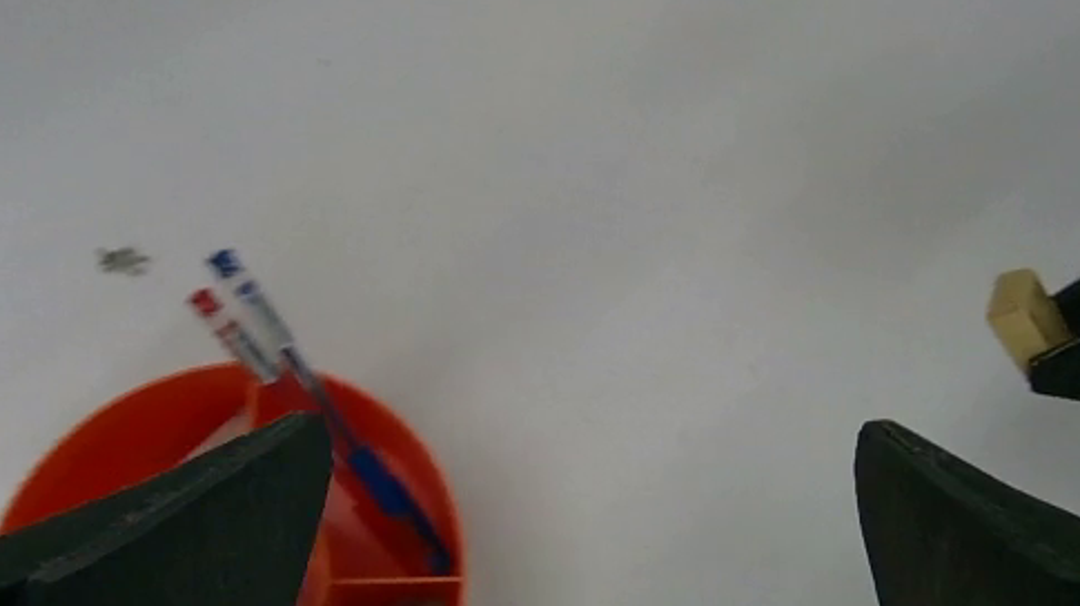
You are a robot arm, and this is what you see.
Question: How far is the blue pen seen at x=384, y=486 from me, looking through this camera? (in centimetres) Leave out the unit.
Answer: 31.4

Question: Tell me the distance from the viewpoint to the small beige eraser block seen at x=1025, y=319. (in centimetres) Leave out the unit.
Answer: 26.5

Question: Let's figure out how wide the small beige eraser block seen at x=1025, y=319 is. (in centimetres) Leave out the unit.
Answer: 2.1

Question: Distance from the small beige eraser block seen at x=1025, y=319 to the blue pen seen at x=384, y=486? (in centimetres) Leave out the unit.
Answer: 22.3

